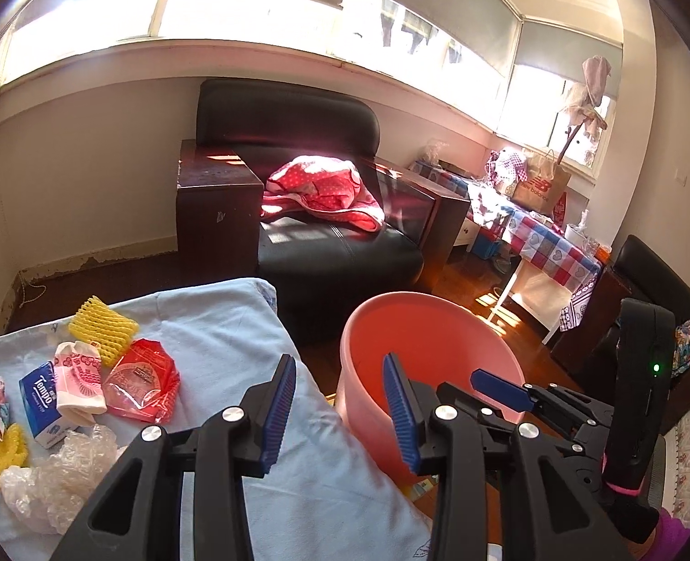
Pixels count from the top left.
So how much further back is the light blue cloth at (234, 346) than the red plastic wrapper at (140, 383), then? [mm] Just the number. Answer: 77
What's the length of the vector from the light blue cloth at (234, 346) to the red plastic wrapper at (140, 383)? [mm] Just the number. Answer: 110
distance camera the surface at (249, 146)
[mm] Just the number. Answer: 901
How far back from the lens is the surface at (506, 80)? [mm] Just the number. Answer: 1621
Estimate the distance between the camera and the surface at (551, 376). [mm] Just the number. Answer: 1025
Which one's further back, the surface at (493, 299) or the surface at (466, 405)? Answer: surface at (493, 299)
